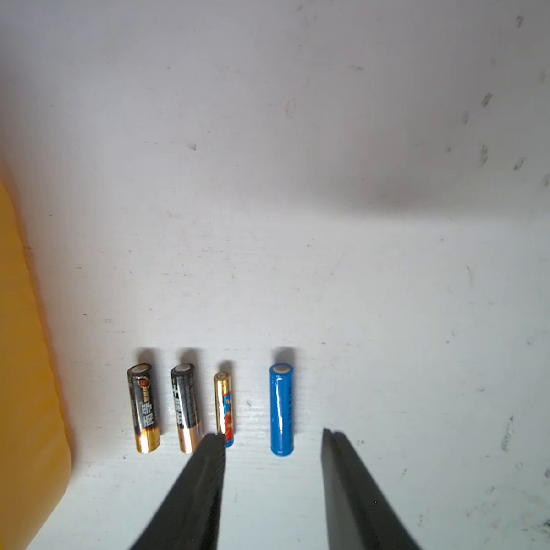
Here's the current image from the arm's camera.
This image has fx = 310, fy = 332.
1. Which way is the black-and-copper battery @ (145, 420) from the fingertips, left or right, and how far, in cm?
7.3 cm to the left
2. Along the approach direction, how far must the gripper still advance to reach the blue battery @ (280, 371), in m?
0.069 m
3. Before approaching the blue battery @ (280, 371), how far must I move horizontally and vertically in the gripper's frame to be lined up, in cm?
0.6 cm to the right / 3.5 cm down
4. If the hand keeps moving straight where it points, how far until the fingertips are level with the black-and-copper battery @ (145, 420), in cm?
6.4 cm
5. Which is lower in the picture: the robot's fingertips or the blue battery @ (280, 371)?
the robot's fingertips
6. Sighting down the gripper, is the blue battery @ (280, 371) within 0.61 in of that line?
no
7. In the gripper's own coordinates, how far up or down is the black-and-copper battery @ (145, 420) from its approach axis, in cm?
6.6 cm down
